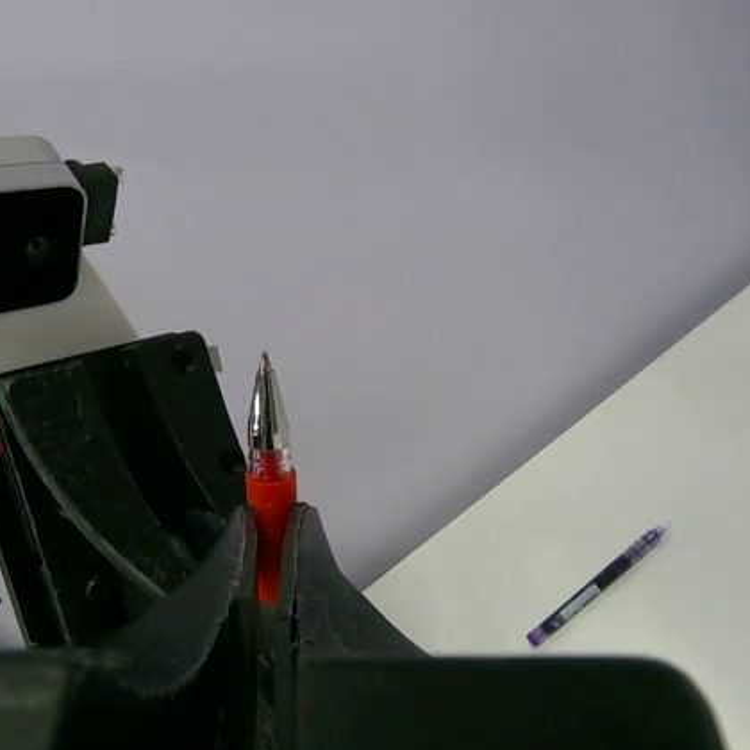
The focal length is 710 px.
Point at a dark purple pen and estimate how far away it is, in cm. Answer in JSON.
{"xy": [650, 540], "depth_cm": 46.3}
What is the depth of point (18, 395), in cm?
17.6
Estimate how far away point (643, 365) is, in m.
0.635
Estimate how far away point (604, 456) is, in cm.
56.4
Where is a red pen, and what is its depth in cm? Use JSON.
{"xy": [270, 481], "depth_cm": 13.9}
